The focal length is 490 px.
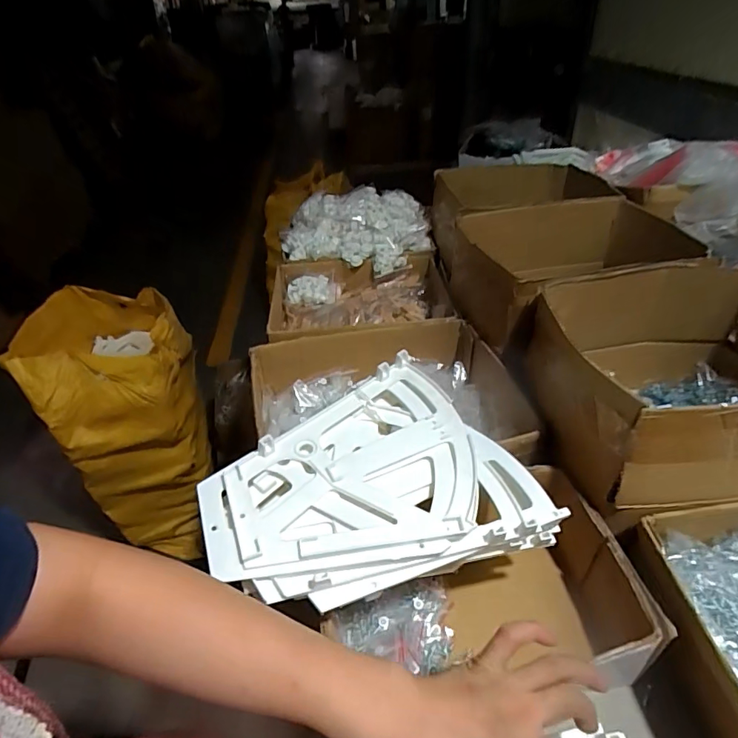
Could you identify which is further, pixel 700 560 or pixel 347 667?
pixel 700 560

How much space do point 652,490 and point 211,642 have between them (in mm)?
414

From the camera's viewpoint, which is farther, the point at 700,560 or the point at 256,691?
the point at 700,560

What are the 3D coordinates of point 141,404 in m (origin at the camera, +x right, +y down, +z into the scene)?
(-0.526, 0.083, 1.135)

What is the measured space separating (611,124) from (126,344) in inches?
58.43

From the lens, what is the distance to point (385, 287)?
0.933m

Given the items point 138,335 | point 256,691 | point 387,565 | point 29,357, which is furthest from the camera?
point 138,335

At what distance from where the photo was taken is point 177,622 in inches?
12.61

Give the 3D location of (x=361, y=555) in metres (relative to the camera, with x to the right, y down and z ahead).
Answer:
(-0.006, 0.157, 0.412)

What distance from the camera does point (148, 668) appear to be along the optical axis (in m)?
0.311

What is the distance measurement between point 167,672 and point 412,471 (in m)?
0.259

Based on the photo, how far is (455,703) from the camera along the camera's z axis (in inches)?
12.48

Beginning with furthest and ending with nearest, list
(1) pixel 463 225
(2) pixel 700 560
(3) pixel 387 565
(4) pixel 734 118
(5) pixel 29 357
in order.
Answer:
(5) pixel 29 357, (4) pixel 734 118, (1) pixel 463 225, (2) pixel 700 560, (3) pixel 387 565

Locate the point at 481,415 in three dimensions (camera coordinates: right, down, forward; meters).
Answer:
(0.167, 0.068, 0.722)

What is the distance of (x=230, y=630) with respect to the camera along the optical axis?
0.326 metres

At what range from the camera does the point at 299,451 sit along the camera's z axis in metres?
0.473

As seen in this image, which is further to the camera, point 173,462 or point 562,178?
point 173,462

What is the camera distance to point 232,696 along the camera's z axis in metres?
0.309

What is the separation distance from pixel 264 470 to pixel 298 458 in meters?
0.034

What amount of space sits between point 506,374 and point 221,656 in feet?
1.666

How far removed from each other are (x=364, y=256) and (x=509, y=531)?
25.26 inches

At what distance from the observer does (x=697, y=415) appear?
0.425 meters

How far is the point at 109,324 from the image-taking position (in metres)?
1.451
